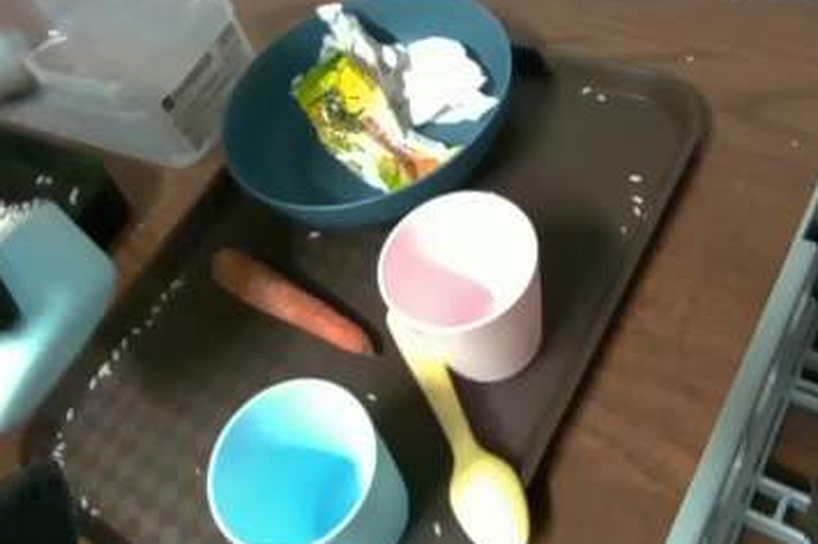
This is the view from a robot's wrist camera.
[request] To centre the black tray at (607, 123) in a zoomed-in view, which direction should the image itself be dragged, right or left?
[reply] left
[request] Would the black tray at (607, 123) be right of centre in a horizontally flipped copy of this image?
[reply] no
